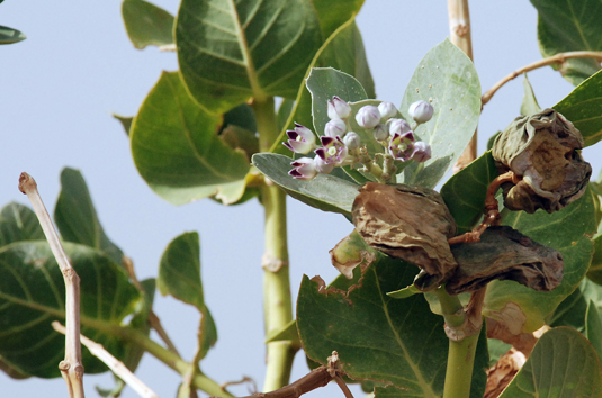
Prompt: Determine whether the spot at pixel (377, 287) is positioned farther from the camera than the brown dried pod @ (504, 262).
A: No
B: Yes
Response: B

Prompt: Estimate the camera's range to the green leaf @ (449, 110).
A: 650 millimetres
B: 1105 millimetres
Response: A

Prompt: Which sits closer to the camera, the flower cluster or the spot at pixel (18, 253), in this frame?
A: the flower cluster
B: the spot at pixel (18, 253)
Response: A

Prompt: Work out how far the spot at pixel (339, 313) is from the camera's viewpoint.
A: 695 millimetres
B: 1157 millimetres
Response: A

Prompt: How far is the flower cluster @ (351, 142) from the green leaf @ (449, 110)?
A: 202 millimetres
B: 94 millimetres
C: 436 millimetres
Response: B

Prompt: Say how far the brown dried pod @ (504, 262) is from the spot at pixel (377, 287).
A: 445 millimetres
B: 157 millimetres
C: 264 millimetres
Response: B

